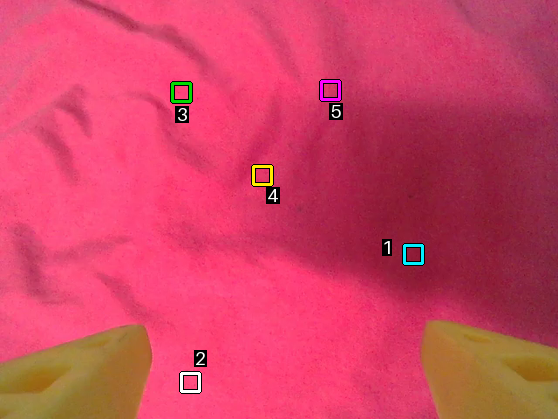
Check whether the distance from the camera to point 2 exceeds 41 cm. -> no
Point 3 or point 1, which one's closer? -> point 1
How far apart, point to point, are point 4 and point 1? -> 8.9 cm
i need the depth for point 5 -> 19.1 cm
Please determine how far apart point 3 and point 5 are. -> 9.5 cm
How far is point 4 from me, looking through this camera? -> 19.2 cm
